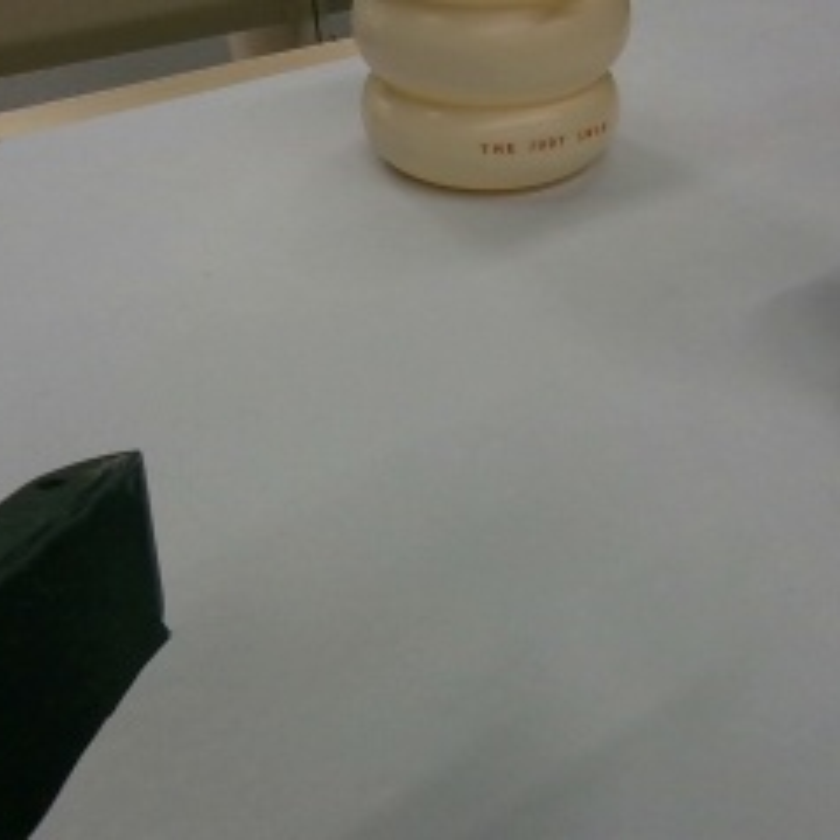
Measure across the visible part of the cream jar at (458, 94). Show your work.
Actual span: about 9.4 cm
Edge pixels: (365, 94), (614, 94)
Apparent span = 614 - 365 = 249 px
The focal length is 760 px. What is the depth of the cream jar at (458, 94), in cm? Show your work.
Depth = focal length * actual span / apparent span = 760 * 9.4 / 249 = 28.7 cm
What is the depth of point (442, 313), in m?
0.239
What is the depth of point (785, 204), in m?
0.287
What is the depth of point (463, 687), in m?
0.148
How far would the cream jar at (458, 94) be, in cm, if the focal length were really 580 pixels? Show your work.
Depth = focal length * actual span / apparent span = 580 * 9.4 / 249 = 21.9 cm
